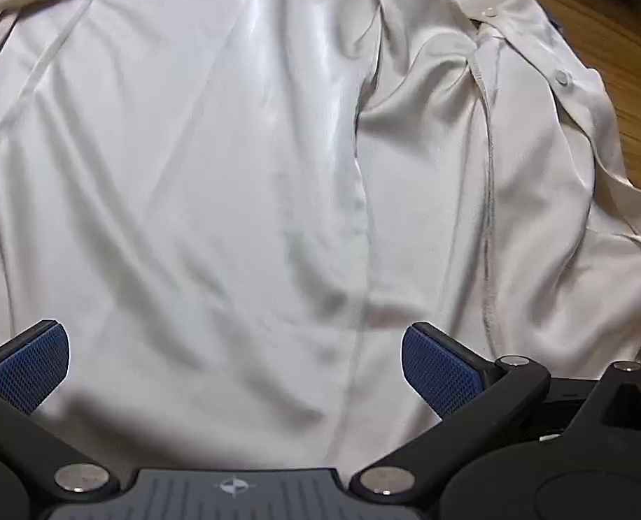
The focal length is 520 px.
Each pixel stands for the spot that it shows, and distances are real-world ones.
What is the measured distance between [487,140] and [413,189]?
0.225ft

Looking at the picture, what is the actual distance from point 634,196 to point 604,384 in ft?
1.043

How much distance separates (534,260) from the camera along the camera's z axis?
301 millimetres

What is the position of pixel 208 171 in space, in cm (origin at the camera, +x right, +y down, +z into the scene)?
(-6.4, -5.1, 29.2)

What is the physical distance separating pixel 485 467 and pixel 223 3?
377 mm

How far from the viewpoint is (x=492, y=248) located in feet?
1.012

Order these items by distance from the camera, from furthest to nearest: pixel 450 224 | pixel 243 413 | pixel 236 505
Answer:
pixel 450 224, pixel 243 413, pixel 236 505

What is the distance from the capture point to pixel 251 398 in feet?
0.756

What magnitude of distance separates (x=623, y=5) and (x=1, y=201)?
0.687 m

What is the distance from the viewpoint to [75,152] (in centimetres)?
27.4

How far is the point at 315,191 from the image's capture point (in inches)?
11.97

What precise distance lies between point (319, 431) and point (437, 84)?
243 mm

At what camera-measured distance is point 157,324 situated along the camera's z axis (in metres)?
0.249

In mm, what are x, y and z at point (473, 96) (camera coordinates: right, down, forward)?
(110, -111, 342)

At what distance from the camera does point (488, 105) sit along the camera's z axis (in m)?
0.336

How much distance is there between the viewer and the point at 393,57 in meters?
0.359

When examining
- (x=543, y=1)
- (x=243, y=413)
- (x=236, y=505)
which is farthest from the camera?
(x=543, y=1)

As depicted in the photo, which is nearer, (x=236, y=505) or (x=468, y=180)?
(x=236, y=505)

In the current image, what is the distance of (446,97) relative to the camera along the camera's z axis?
338 millimetres

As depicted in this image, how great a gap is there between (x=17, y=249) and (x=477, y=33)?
1.207 feet

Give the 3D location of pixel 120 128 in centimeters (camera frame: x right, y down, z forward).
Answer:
(-11.9, -7.8, 28.7)

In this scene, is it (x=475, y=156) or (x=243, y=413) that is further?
(x=475, y=156)

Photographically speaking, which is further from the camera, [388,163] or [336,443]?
[388,163]
